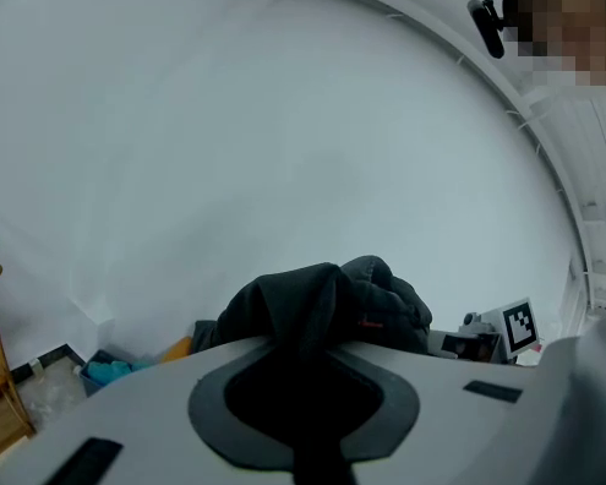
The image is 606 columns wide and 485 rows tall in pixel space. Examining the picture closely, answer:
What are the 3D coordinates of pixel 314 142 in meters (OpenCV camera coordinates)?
(0.042, -0.369, 0.632)

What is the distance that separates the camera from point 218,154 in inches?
23.44

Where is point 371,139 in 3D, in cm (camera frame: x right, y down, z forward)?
(27.3, -41.0, 65.2)

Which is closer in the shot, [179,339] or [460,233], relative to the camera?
[179,339]

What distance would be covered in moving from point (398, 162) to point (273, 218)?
547mm

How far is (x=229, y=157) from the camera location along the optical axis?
601 millimetres

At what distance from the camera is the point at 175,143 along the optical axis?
568 millimetres

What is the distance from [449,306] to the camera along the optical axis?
2.359 ft

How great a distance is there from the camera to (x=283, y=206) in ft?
2.082

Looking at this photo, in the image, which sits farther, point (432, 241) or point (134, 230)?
point (432, 241)

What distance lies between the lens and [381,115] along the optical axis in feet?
2.136

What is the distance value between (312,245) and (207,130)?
588 millimetres

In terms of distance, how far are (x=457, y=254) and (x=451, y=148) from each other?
0.497m

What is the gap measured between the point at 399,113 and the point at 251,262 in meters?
0.877

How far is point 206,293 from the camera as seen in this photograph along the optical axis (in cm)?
61.6

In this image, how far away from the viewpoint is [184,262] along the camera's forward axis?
601mm
